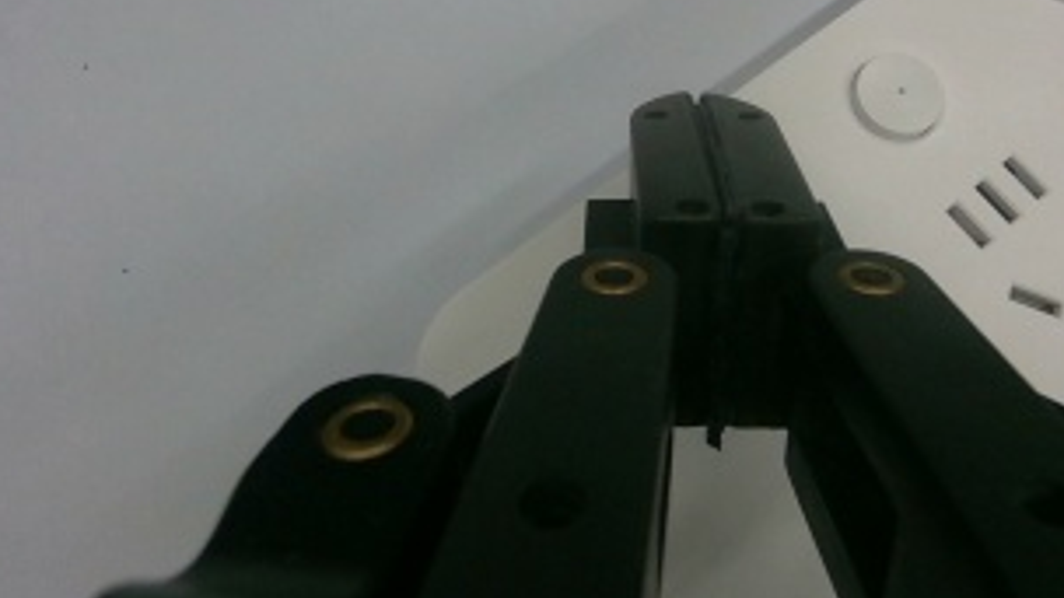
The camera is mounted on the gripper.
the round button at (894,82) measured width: 1.4 cm
